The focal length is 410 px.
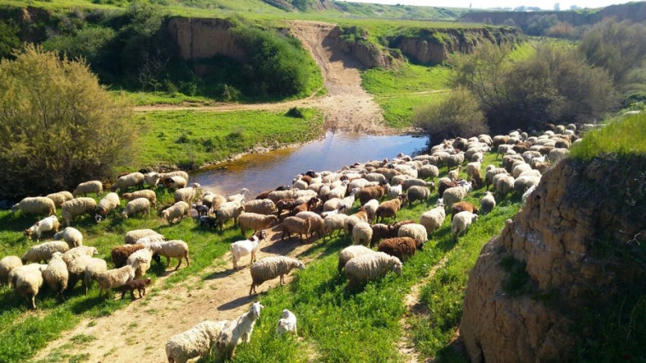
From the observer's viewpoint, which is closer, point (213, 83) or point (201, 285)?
point (201, 285)

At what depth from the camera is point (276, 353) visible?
8875 millimetres

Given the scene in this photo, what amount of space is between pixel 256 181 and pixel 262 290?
16.0 m

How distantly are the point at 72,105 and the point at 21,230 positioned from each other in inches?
289

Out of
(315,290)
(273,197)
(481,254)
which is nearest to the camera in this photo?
(481,254)

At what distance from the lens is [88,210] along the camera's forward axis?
61.8ft

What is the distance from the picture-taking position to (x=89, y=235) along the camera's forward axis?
17.9 metres

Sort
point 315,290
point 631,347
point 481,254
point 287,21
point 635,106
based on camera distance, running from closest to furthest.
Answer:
point 631,347
point 481,254
point 315,290
point 635,106
point 287,21

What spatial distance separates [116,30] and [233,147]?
29449mm

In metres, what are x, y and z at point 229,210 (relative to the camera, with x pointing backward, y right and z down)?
(-18.72, -4.23, 1.30)

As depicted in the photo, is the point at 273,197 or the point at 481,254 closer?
the point at 481,254

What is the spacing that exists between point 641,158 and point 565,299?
2496mm

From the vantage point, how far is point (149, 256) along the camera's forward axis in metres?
14.1

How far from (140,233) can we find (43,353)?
6.44 m

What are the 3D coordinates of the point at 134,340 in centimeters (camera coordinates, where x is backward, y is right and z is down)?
(-1073, -491, 413)

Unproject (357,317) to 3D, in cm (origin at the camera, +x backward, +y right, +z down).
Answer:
(-1002, 84, 330)

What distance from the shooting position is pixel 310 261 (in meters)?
14.9

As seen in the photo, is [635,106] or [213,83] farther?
[213,83]

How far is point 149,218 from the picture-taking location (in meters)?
19.8

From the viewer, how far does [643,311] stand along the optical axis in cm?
606

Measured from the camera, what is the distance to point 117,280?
12.7 metres

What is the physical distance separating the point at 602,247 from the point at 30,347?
12.6 meters

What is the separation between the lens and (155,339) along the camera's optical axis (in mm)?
10711
